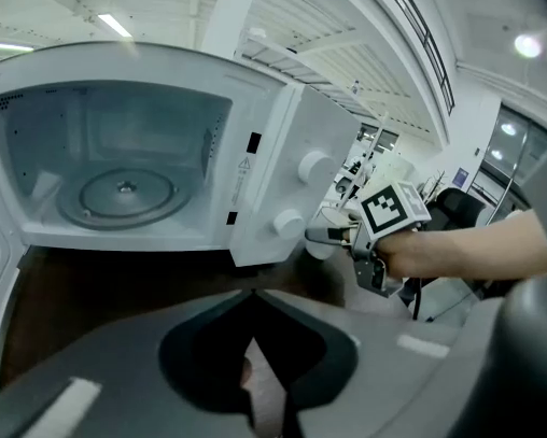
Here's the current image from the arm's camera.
In this image, the depth of the surface at (134,168) is roughly 26.4 cm.
The surface at (380,172) sits 416.1 cm from the camera.
From the surface at (350,76) to the surface at (290,183) it is 409.2 cm.
From the lens, the surface at (268,137) is about 15.1 cm away.
